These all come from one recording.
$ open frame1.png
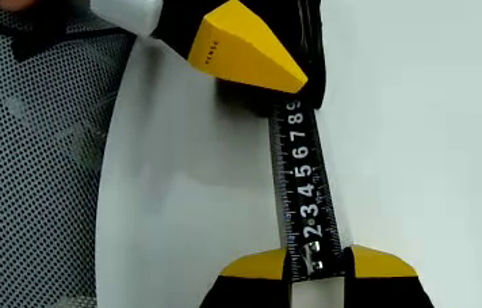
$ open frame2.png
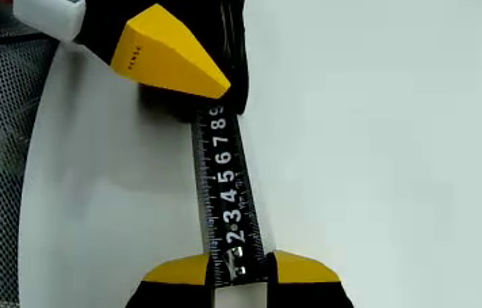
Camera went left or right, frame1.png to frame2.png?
Right

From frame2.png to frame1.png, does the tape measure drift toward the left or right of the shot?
Right

